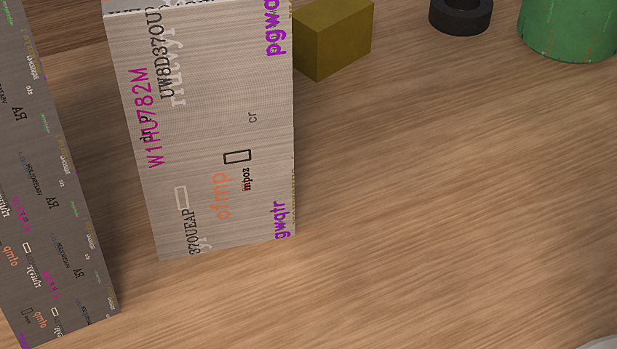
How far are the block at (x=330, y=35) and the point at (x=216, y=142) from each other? 0.199 m
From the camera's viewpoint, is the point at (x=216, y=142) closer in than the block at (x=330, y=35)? Yes
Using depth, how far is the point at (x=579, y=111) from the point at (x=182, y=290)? 0.331 m
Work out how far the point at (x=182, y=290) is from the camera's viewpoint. 0.434 m
